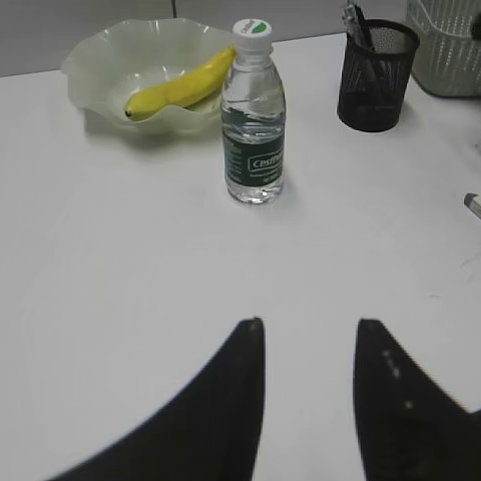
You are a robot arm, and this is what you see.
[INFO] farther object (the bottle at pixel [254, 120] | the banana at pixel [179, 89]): the banana
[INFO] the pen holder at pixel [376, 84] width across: 7.3 cm
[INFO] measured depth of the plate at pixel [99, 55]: 59.2 cm
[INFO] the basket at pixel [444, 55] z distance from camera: 60.0 cm
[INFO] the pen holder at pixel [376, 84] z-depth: 54.6 cm
